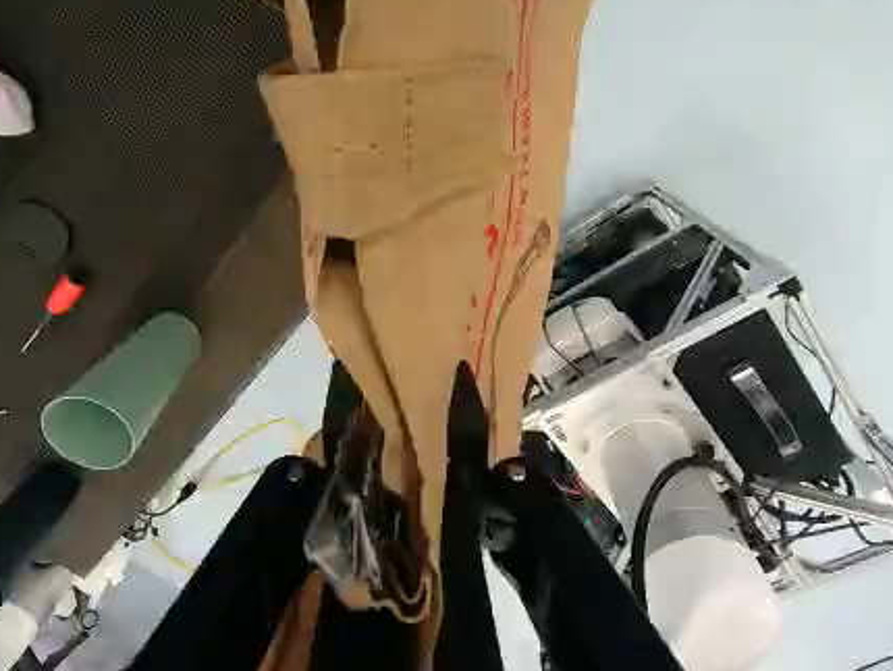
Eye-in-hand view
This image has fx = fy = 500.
Q: Suppose the lens faces north horizontally: is the green cup more to the west or east of the image centre?
A: west
Q: If the robot turned its wrist camera as little as possible so that the green cup just slipped out of view, would it turn left or right?
A: right
